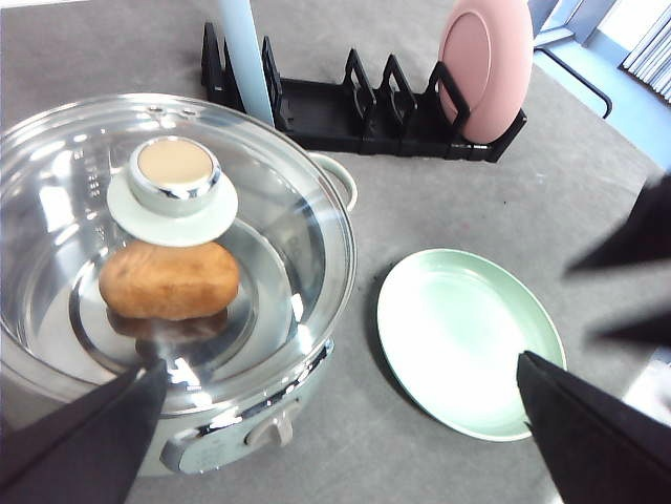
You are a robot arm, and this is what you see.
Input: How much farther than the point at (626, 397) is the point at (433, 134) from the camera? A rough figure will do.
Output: 16 centimeters
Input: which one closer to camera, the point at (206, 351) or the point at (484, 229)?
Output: The point at (206, 351)
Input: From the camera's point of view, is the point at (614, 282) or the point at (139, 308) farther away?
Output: The point at (614, 282)
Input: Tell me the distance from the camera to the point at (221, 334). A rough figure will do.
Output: 39 centimeters
